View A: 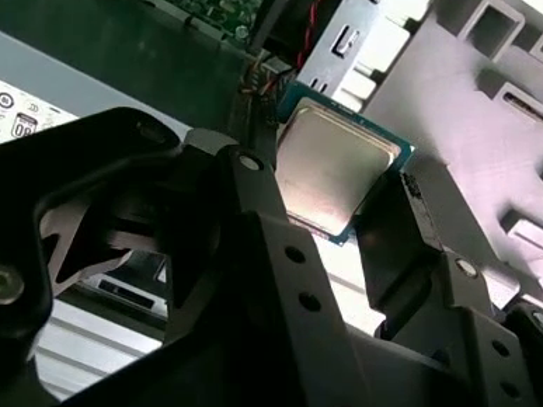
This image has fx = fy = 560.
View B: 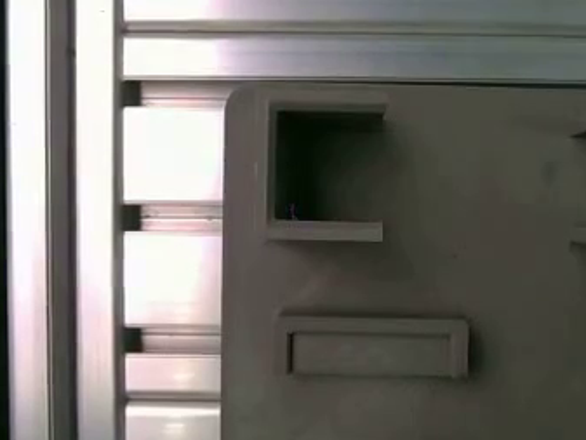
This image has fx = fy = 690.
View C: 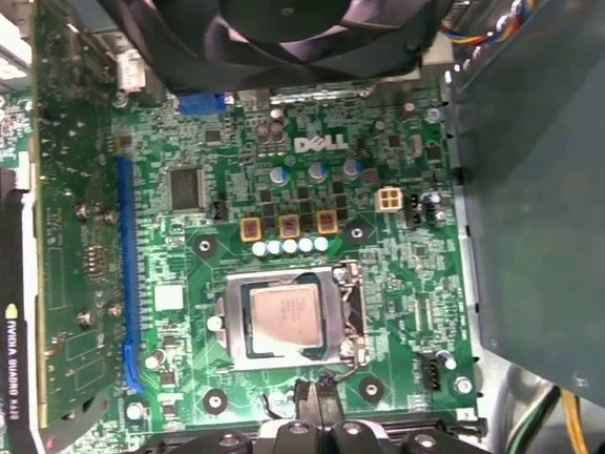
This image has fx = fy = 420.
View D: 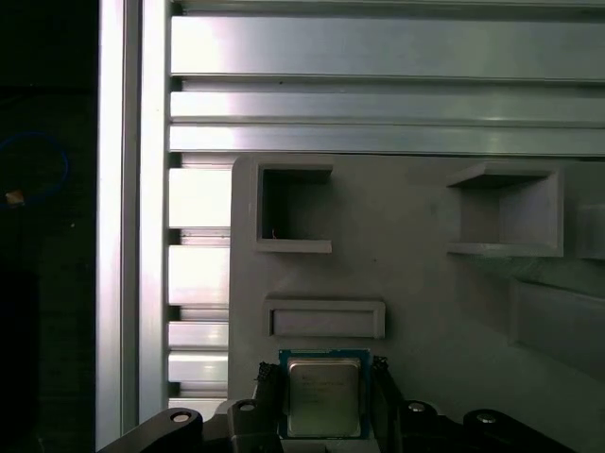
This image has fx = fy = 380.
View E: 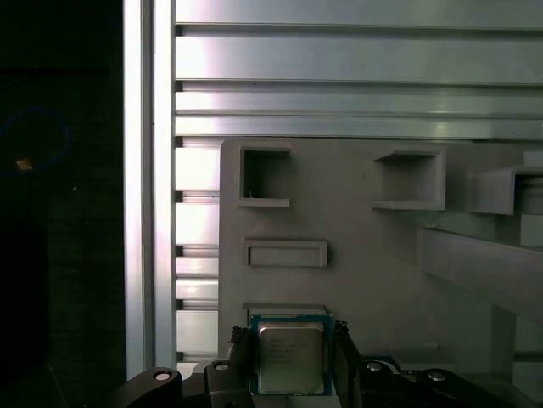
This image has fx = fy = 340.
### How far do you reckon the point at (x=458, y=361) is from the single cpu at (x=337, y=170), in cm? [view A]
6.8 centimeters

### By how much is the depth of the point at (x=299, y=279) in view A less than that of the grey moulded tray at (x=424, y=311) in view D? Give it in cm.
10.4 centimeters

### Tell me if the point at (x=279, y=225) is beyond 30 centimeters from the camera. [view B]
No

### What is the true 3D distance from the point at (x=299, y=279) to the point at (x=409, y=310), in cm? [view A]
4.8 centimeters

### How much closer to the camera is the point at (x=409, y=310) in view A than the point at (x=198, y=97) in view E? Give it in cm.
12.0 centimeters

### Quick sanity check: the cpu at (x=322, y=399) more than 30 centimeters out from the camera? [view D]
No

